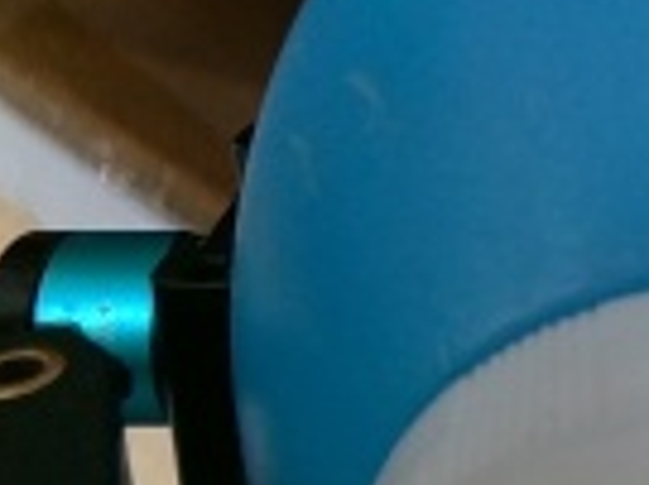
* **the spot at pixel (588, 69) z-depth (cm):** 8
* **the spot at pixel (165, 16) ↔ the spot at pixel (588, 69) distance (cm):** 14
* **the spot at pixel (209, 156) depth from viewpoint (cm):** 17
